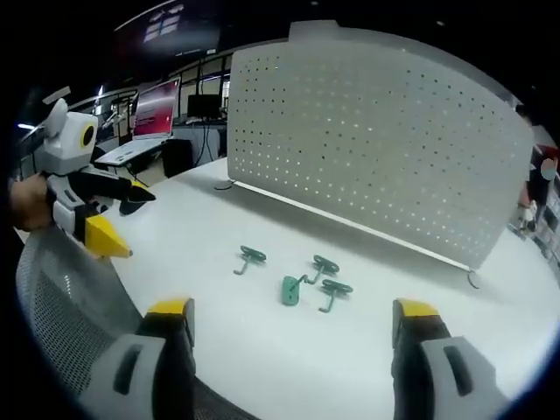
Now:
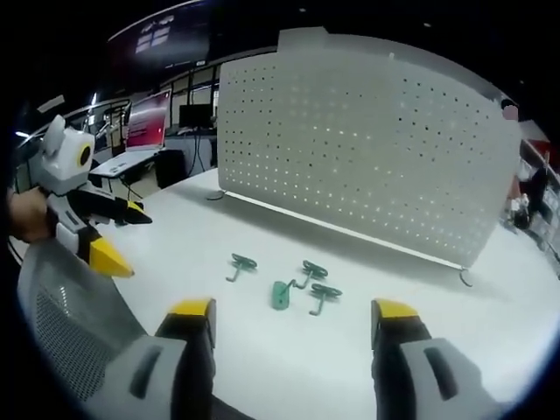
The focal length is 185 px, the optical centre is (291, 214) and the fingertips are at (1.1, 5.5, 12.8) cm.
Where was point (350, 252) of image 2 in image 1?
[361, 248]
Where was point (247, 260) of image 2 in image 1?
[256, 252]
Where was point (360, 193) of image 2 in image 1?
[373, 188]
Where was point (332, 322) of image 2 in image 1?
[343, 319]
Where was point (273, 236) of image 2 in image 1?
[283, 229]
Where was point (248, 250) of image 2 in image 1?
[257, 243]
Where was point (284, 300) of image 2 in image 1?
[294, 296]
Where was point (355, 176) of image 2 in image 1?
[368, 170]
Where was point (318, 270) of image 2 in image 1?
[329, 266]
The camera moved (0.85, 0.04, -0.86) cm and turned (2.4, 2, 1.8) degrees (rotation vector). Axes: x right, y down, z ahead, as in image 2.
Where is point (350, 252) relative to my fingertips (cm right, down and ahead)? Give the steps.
Same point in image 1: (361, 248)
Lens distortion: small
Corrected for the turn = (361, 248) rotated by (-2.4, -2, -1.8) degrees = (355, 253)
Shift in x = 355 − 350 = 5 px, too small to triangulate
Depth by eye ≈ 33.9 cm
Right of the camera ≈ 11.4 cm
Down from the camera ≈ 7.3 cm
Offset = (right, down, depth) − fingertips = (11.4, 7.3, 33.9) − (1.1, 5.5, 12.8) = (10.3, 1.8, 21.1) cm
Between the fingers? no
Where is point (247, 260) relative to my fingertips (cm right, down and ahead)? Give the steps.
Same point in image 1: (256, 252)
Lens distortion: small
Corrected for the turn = (256, 252) rotated by (-2.4, -2, -1.8) degrees = (250, 262)
Shift in x = 250 − 247 = 3 px, too small to triangulate
Depth by eye ≈ 27.5 cm
Right of the camera ≈ -6.8 cm
Down from the camera ≈ 7.1 cm
Offset = (right, down, depth) − fingertips = (-6.8, 7.1, 27.5) − (1.1, 5.5, 12.8) = (-7.9, 1.6, 14.7) cm
Between the fingers? no
